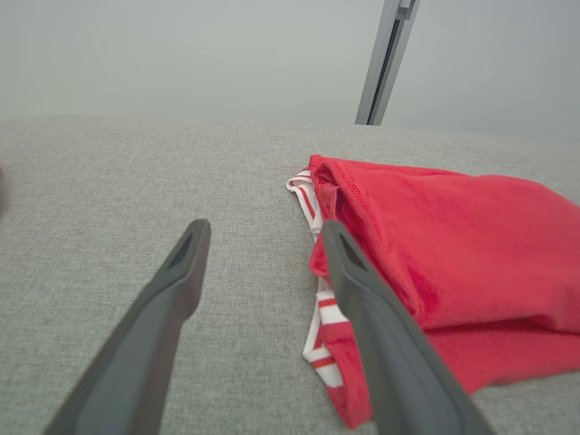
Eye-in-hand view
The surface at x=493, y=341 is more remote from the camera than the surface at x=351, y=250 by 69 mm.
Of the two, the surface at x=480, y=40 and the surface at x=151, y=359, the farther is the surface at x=480, y=40.
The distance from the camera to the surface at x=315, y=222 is 215 mm.
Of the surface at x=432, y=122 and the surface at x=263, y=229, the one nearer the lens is the surface at x=263, y=229.
